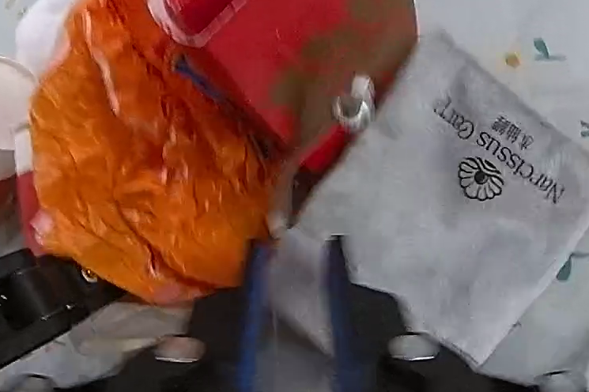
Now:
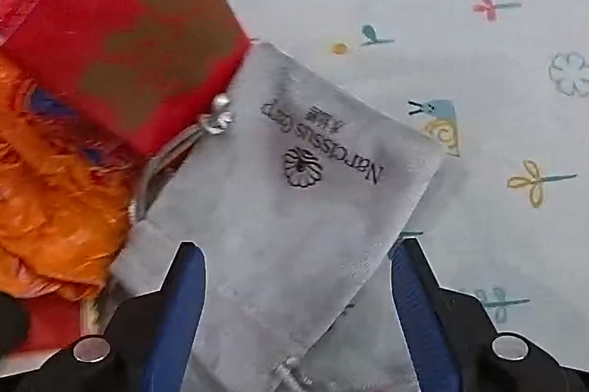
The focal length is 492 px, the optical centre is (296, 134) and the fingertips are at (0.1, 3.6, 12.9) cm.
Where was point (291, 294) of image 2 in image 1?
[460, 312]
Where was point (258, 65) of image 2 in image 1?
[434, 63]
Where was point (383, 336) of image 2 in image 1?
[534, 353]
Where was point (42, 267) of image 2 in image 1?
[180, 265]
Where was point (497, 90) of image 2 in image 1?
out of view
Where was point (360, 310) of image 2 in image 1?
[524, 328]
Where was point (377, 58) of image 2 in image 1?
[549, 75]
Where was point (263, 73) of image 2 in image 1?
[440, 72]
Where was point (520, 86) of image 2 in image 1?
out of view
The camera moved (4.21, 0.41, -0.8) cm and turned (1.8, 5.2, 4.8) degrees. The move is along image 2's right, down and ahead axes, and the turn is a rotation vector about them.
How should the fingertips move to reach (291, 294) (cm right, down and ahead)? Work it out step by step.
Match in image 1: (460, 312)
Lens distortion: too large to triangulate
Estimated depth ≈ 14.6 cm
Right of the camera ≈ -0.1 cm
Down from the camera ≈ 4.9 cm
Offset = (right, down, depth) − fingertips = (-0.1, 4.9, 14.6) − (0.1, 3.6, 12.9) = (-0.2, 1.3, 1.7) cm
Between the fingers? maybe
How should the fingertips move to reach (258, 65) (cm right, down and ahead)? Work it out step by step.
Match in image 1: (434, 63)
Lens distortion: small
Corrected for the turn = (434, 63) rotated by (-1.8, -5.2, -4.8) degrees = (381, 71)
Parallax in x = 381 − 258 = 123 px
Pixels from centre = 381 − 296 = 85 px
Depth = (focal length × move right − pixels from centre × move ahead) ÷ parallax = (492 × 4.21 − 85 × (-0.8)) ÷ 123 = (2071.32 − (-68)) ÷ 123 = 2139.32 ÷ 123 = 17.4 cm
Right of the camera = (x − centre x) × depth ÷ focal length = (258 − 296) × 17.4 ÷ 492 = -1.3 cm
Down from the camera = (y − centre y) × depth ÷ focal length = (65 − 134) × 17.4 ÷ 492 = -2.4 cm
Offset = (right, down, depth) − fingertips = (-1.3, -2.4, 17.4) − (0.1, 3.6, 12.9) = (-1.4, -6.0, 4.5) cm
Between the fingers? no
